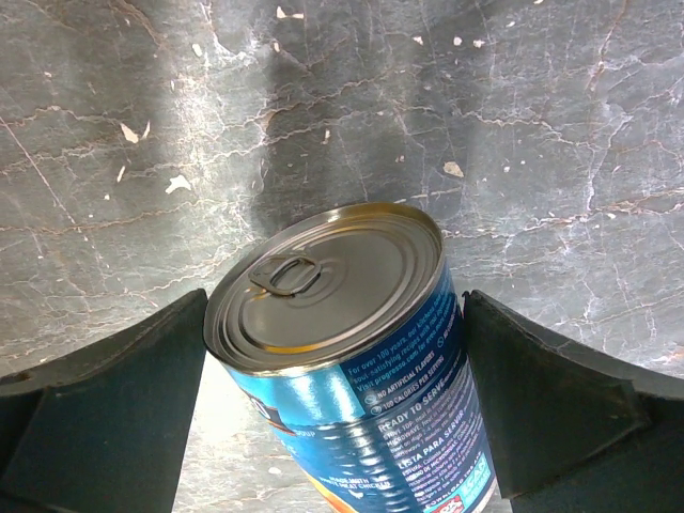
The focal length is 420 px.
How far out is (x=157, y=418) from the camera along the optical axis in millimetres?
91

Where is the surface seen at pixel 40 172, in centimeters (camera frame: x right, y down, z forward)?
(-12.1, -3.4, 16.5)

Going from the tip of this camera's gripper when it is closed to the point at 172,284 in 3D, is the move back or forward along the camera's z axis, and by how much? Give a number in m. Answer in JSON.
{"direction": "forward", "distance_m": 0.045}

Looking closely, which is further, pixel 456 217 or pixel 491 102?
pixel 456 217

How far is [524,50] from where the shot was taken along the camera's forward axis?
0.474 ft

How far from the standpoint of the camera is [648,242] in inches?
7.34

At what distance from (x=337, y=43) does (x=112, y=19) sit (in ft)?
0.246

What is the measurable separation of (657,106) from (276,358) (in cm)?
16.6

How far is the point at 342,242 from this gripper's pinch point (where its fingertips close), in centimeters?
2.5

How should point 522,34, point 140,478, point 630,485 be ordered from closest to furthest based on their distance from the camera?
point 630,485 → point 140,478 → point 522,34

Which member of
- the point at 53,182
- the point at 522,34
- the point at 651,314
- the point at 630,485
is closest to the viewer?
the point at 630,485

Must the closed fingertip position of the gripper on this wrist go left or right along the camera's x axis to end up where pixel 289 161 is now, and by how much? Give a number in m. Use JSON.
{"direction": "left", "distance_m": 0.019}

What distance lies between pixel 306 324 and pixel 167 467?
0.051m

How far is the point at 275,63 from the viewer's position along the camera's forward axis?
0.145 m

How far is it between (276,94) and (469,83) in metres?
0.070

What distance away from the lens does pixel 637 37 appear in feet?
0.469

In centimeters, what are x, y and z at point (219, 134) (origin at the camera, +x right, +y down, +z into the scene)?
(-4.6, -4.7, 15.8)

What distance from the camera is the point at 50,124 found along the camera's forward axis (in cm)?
15.5

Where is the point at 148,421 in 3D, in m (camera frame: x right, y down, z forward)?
(-0.041, 0.034, 0.087)

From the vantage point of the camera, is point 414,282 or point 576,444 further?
point 414,282

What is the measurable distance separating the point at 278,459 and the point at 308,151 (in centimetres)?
20.4

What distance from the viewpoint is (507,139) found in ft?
0.528

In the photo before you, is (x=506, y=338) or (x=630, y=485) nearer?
(x=630, y=485)

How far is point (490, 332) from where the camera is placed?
4.40 inches

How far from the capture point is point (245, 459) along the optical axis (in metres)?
0.268

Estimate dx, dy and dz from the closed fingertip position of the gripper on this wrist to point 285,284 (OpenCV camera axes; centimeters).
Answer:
(-1.8, -0.7, -0.5)

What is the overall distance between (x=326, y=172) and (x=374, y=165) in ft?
0.064
